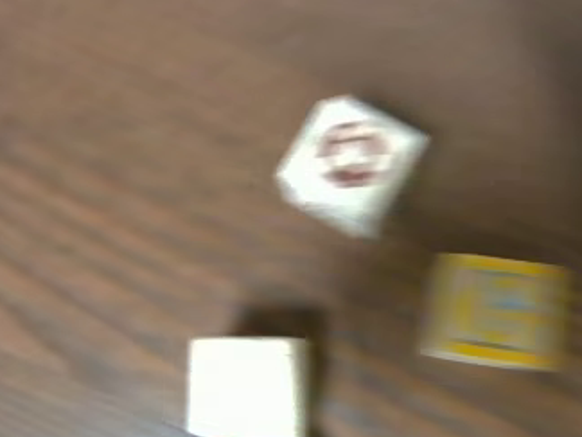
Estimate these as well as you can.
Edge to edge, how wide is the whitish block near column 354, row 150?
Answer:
about 3.5 centimetres
